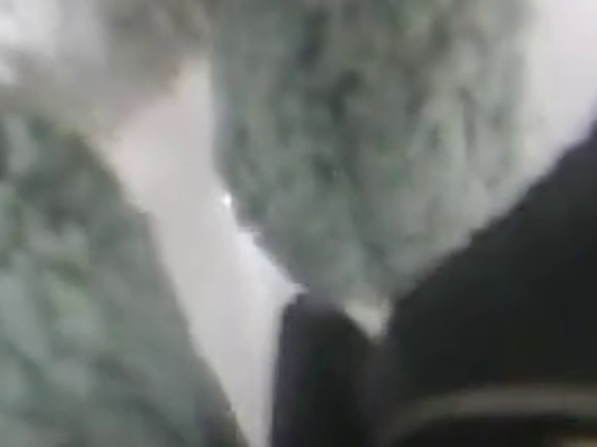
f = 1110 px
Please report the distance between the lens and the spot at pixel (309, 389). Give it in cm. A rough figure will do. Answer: 10 cm
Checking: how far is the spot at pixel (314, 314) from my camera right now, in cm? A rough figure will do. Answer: 11 cm
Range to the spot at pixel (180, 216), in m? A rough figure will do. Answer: 0.14 m
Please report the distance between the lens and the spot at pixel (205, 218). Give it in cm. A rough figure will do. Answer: 14 cm
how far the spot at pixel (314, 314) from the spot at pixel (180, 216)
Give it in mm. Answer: 36 mm
